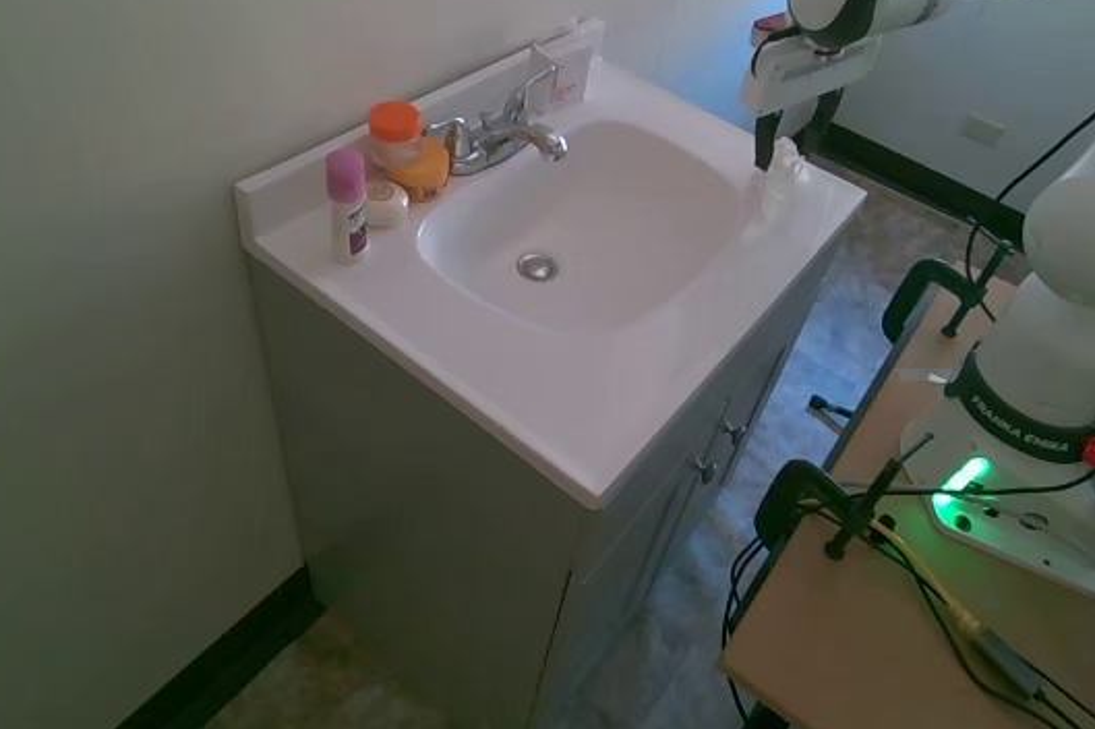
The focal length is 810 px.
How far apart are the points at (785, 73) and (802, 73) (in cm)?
2.9
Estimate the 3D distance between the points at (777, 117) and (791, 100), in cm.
2.6
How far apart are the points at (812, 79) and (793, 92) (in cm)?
3.0
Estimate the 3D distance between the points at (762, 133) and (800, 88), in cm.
7.2
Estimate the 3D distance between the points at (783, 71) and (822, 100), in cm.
13.1
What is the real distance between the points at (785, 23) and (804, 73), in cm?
6.1
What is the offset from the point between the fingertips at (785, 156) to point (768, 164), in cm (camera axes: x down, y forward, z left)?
1.5, -3.3, 3.0
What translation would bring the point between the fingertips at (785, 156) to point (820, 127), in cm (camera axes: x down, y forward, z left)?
-3.5, -1.4, -4.2
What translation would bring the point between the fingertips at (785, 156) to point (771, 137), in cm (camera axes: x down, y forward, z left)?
-1.4, -6.6, 3.5
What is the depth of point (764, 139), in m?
1.000
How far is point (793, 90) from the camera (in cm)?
94.8
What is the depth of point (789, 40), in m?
0.913
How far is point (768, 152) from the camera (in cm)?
100.8
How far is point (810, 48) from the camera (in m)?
0.920
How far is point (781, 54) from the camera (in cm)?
90.0
